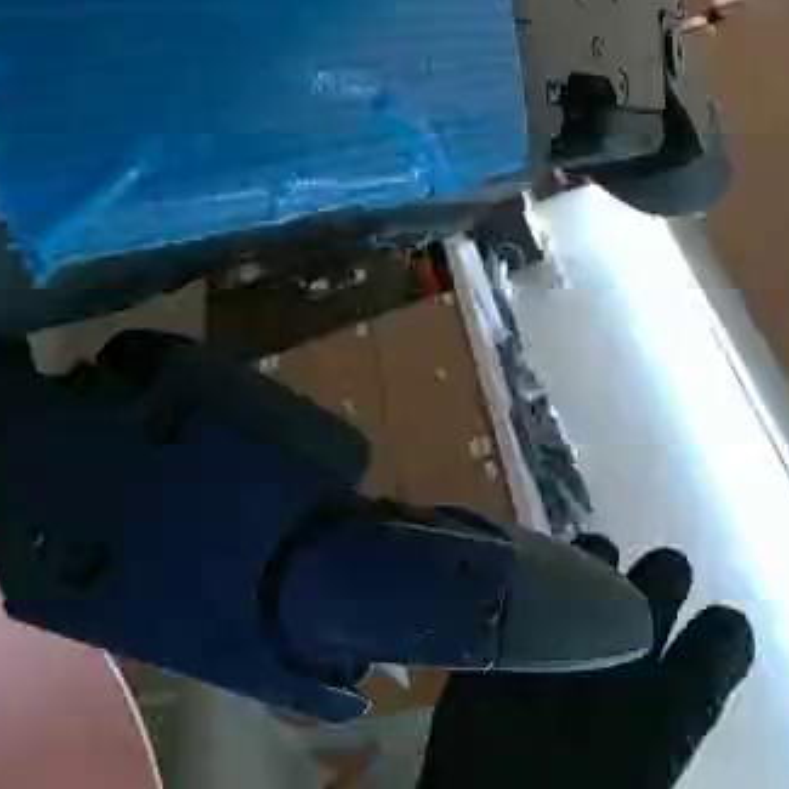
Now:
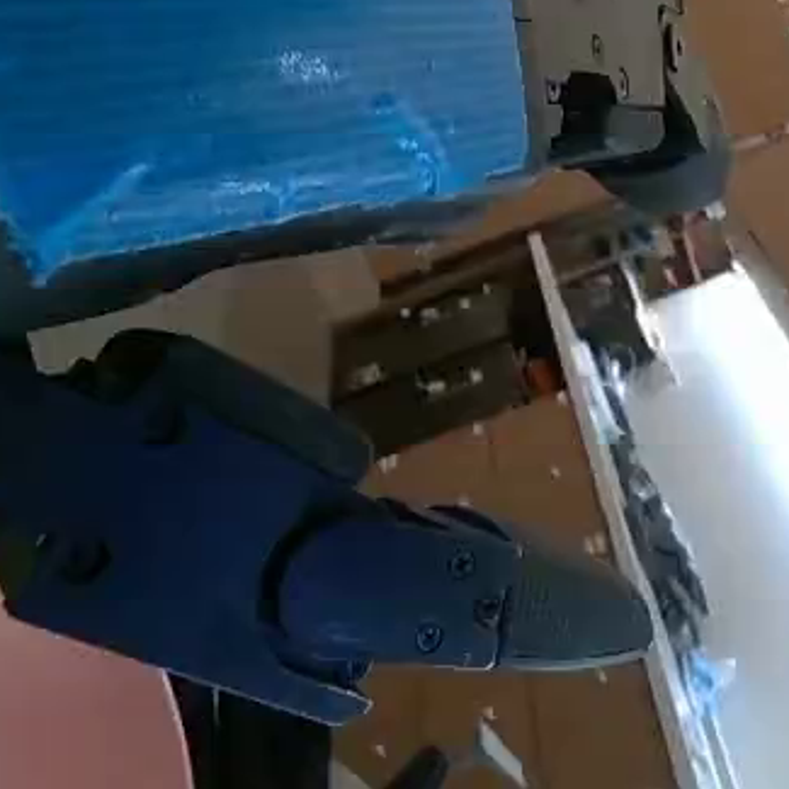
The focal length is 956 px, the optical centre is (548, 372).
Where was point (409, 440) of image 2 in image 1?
[292, 340]
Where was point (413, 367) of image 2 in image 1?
[296, 266]
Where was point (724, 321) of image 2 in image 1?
[615, 228]
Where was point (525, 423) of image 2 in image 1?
[411, 324]
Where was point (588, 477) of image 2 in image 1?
[475, 379]
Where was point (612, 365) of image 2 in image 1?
[500, 265]
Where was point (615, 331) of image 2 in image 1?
[502, 229]
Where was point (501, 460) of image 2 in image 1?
[385, 362]
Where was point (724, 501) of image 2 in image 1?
[610, 403]
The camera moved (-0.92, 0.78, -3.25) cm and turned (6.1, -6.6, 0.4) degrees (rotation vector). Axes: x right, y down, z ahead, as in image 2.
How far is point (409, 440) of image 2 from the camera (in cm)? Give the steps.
In image 1: (292, 340)
Lens distortion: small
Corrected for the turn = (292, 340) rotated by (-6.1, 6.6, -0.4) degrees = (407, 443)
Shift in y = 443 - 440 = 3 px, too small to triangulate
Depth ~ 280.9 cm
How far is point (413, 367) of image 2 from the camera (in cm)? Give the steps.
In image 1: (296, 266)
Lens distortion: small
Corrected for the turn = (296, 266) rotated by (-6.1, 6.6, -0.4) degrees = (412, 371)
Shift in y = 371 - 367 = 4 px, too small to triangulate
Depth ~ 303.8 cm
